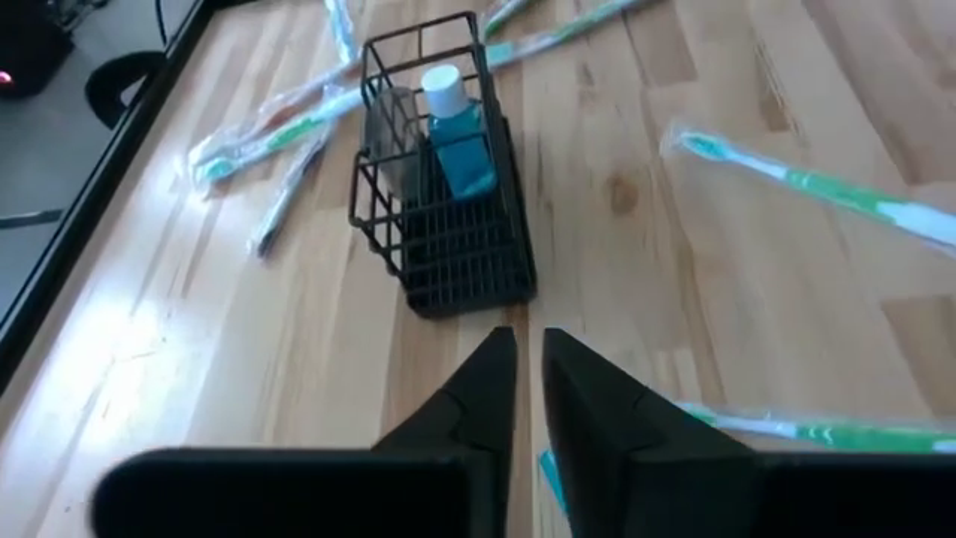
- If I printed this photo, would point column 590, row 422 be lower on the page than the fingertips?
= yes
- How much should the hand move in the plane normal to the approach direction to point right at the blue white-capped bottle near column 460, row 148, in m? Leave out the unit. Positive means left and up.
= (+0.023, +0.026)
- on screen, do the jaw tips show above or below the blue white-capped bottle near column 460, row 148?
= below
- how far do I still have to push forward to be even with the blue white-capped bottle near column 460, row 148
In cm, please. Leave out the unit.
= 20.9
